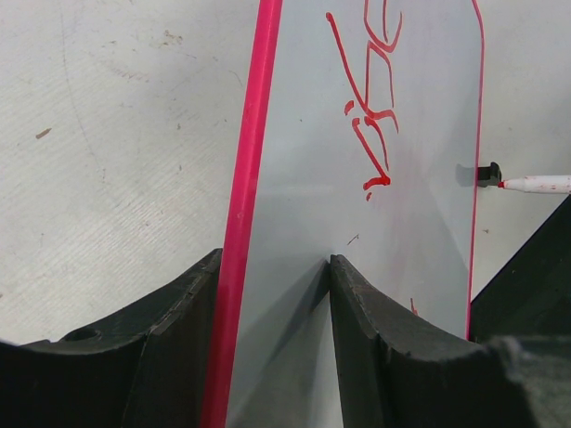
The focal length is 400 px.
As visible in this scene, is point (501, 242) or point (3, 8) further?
point (501, 242)

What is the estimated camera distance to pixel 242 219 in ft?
0.377

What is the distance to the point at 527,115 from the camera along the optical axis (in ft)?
1.298

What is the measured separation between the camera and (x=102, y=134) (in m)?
0.311

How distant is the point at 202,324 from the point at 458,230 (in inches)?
9.30

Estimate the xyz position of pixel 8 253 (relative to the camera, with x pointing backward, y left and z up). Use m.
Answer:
(-0.291, 0.200, -0.029)

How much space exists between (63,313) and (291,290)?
23.6cm

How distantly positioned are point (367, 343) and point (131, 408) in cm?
4.4

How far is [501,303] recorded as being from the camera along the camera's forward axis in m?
0.373

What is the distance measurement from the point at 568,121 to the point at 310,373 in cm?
41.6

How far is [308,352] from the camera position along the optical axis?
14.0cm

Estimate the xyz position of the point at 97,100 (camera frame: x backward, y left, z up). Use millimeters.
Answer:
(-312, 146, 88)

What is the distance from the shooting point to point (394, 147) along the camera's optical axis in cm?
20.0

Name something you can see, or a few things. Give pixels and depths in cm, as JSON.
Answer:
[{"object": "small black clip", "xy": [487, 174], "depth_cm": 35.1}, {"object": "whiteboard", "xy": [300, 128], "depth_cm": 13.7}, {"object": "board", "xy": [272, 277], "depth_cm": 12.5}]

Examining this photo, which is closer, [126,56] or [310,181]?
[310,181]

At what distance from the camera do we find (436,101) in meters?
0.255

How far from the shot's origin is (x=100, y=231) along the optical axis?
304 millimetres

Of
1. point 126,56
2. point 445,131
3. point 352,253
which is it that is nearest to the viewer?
point 352,253
